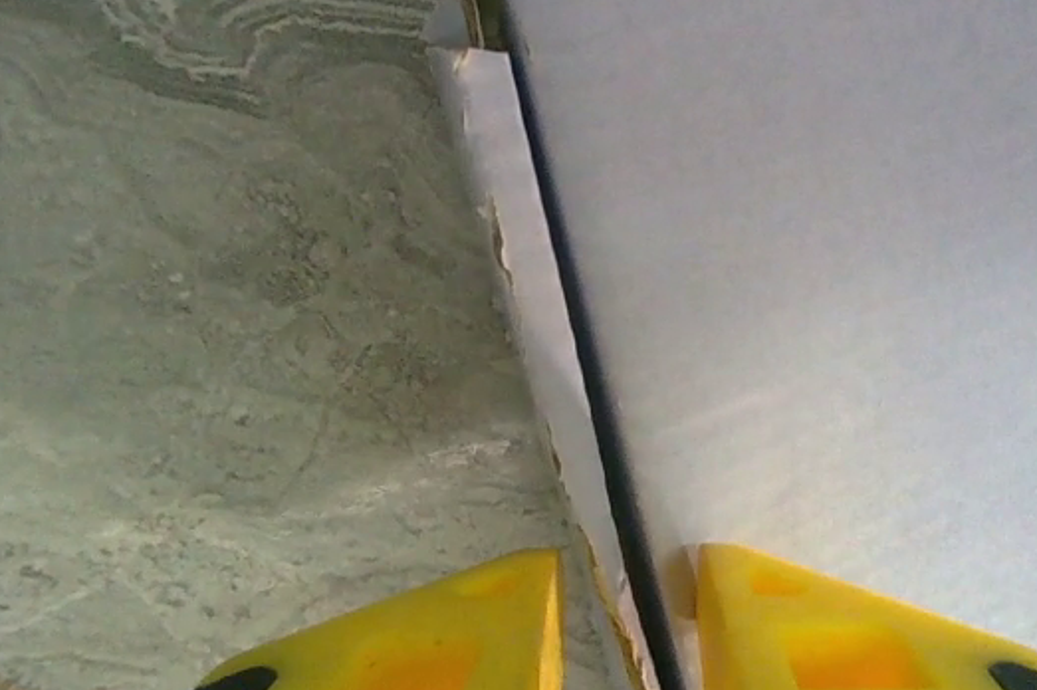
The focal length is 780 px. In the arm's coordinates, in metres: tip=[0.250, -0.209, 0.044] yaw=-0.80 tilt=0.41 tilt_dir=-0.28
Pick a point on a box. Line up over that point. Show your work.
Box: pixel (855, 165)
Going straight down, the gripper lands at: (627, 589)
Error right in the image ~ 0.028 m
Error up in the image ~ 0.050 m
Image right, in the arm's axes = (cos(yaw), sin(yaw)) = (cos(-0.80), sin(-0.80)) = (0.697, -0.717)
Image up, in the arm's axes = (-sin(yaw), cos(yaw)) = (0.717, 0.697)
Move = error right * image right + error up * image up = 0.028 * (0.697, -0.717) + 0.050 * (0.717, 0.697) = (0.055, 0.015) m
Target = tip + move = (0.250, -0.209) + (0.055, 0.015) = (0.305, -0.194) m
Distance to move = sqrt(0.055**2 + 0.015**2) = 0.057 m
Lined up to begin with (within 0.02 m)? 0.057 >= 0.02, so no
